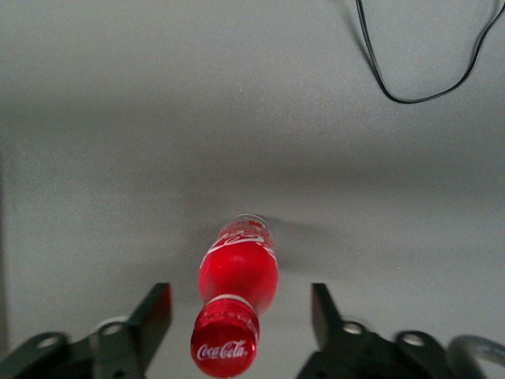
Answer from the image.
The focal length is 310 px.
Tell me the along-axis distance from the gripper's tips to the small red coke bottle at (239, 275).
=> 0.3 in
